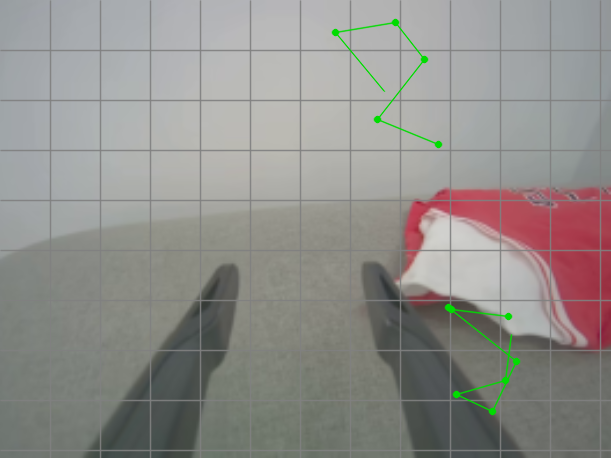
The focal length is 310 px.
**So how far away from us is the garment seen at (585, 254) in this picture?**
approximately 216 millimetres

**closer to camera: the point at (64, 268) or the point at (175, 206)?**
the point at (64, 268)

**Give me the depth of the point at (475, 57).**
approximately 473 millimetres

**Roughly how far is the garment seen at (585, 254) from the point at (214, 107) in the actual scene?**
approximately 442 millimetres

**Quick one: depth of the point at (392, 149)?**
approximately 533 millimetres

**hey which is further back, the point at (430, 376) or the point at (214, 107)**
the point at (214, 107)

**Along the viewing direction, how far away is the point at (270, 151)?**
approximately 495 millimetres

